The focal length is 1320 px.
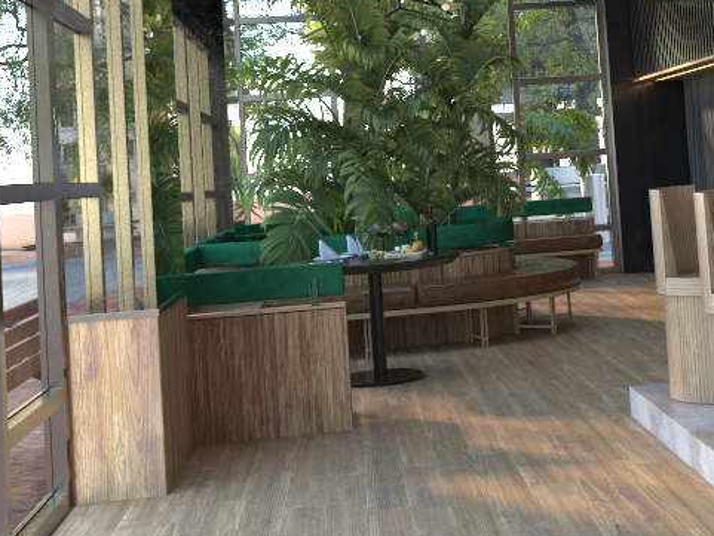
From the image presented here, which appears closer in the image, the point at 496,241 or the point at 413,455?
the point at 413,455

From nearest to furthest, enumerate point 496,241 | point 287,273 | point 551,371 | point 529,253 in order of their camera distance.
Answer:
point 287,273 → point 551,371 → point 496,241 → point 529,253

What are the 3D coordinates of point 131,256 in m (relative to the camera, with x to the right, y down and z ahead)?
(-0.95, -0.06, 5.83)

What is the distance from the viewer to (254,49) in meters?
13.9

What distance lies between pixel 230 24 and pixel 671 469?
6.12 meters

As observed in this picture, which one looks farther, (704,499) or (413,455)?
(413,455)

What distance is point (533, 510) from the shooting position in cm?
505

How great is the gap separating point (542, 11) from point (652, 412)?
859 cm

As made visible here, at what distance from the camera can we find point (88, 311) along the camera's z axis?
584cm

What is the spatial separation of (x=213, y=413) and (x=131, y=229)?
4.63ft

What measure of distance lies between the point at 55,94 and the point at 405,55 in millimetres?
4821

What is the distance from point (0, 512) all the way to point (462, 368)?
413 cm

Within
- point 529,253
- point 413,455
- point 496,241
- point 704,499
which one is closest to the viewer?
point 704,499

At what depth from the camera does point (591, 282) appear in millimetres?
13260

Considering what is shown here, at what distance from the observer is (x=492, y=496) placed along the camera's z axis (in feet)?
17.4

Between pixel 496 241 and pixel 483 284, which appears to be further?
pixel 496 241

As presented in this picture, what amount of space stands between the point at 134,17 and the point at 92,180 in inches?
28.2

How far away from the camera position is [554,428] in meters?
6.46

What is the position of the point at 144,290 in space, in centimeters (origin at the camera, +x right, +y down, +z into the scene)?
(-89, 8, 583)

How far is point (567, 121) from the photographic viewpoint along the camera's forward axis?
1401 cm

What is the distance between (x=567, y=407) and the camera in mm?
6939

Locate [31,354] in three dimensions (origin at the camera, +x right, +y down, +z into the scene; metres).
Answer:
(-1.26, 0.32, 5.52)

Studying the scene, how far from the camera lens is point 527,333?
993 cm
